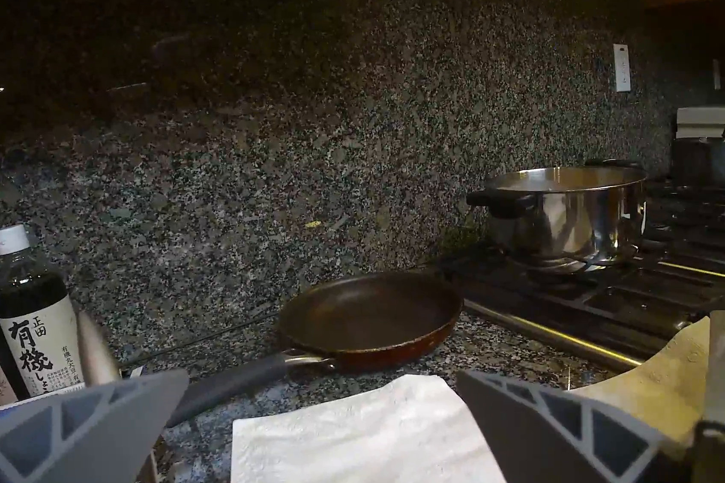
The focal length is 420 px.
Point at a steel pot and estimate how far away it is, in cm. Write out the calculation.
Location: (563, 212)
Endpoints: (487, 229), (645, 209)
Apparent size = sqrt((645 - 487)**2 + (229 - 209)**2) = 159 px
Actual size ~ 19.1 cm
Depth = focal length * actual size / apparent size = 420 * 19.1 / 159 = 50.5 cm
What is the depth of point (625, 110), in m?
0.915
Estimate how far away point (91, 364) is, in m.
0.124
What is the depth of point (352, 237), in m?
0.625
